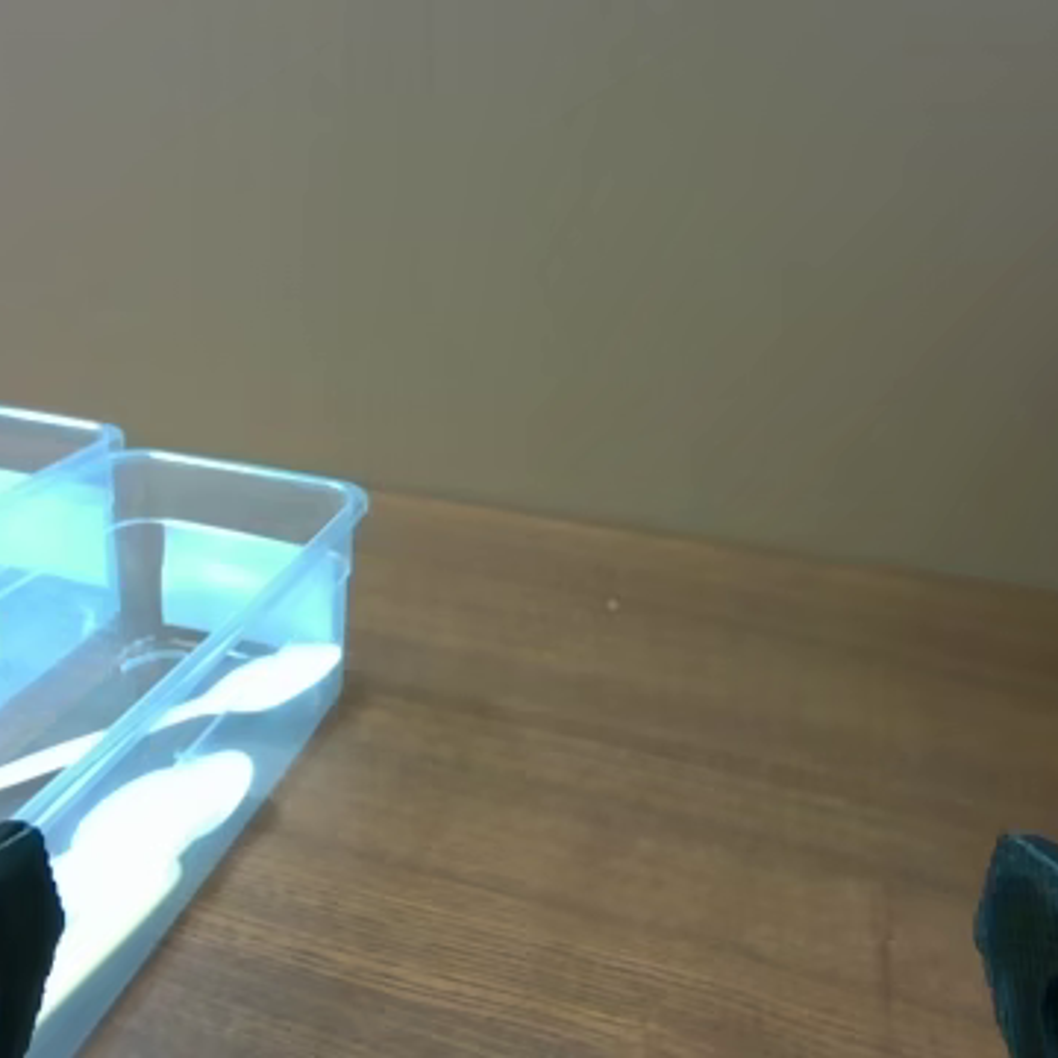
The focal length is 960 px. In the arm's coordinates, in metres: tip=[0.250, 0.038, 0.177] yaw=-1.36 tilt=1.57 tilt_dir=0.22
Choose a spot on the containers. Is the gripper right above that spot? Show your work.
Containers: pixel (30, 677)
Where the gripper would land: below the picture
Error right in the picture: about -0.212 m
Error up in the picture: about 0.291 m
Picture right, in the arm's axes = (cos(yaw), sin(yaw)) = (cos(-1.36), sin(-1.36)) = (0.209, -0.978)
Picture up, in the arm's axes = (-sin(yaw), cos(yaw)) = (0.978, 0.209)
Move = error right * picture right + error up * picture up = -0.212 * (0.209, -0.978) + 0.291 * (0.978, 0.209) = (0.240, 0.268) m
Goal = tip + move = (0.250, 0.038) + (0.240, 0.268) = (0.490, 0.306) m
Length of the move = sqrt(0.240^2 + 0.268^2) = 0.360 m
Lined up (within 0.02 m)? 0.360 >= 0.02, so no
